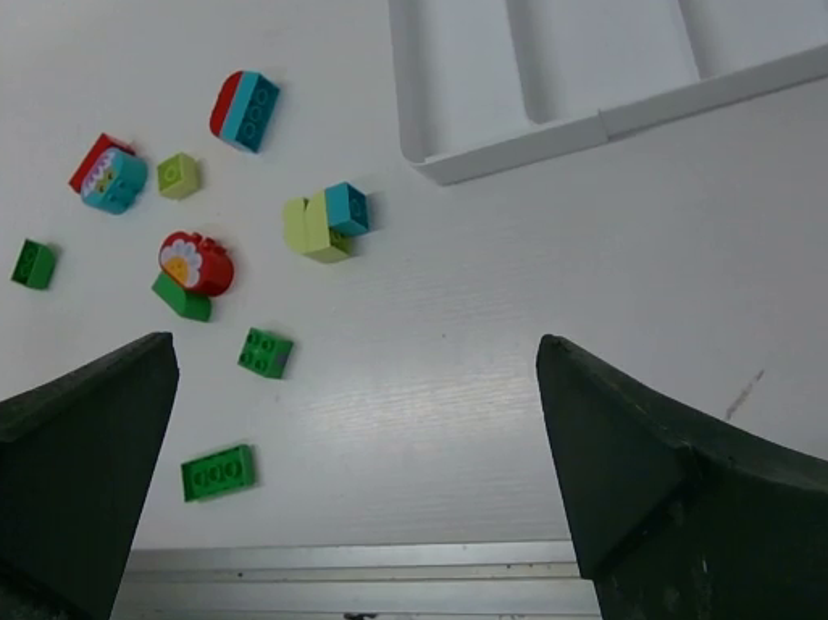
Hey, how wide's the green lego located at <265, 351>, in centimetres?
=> Around 3.6cm
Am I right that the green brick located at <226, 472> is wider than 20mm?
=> Yes
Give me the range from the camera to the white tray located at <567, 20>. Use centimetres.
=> Around 45.3cm
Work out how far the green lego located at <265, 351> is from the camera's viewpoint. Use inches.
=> Around 19.4in
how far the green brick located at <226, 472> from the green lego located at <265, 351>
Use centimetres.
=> Around 10.1cm
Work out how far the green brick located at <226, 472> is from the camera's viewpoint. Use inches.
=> Around 19.5in
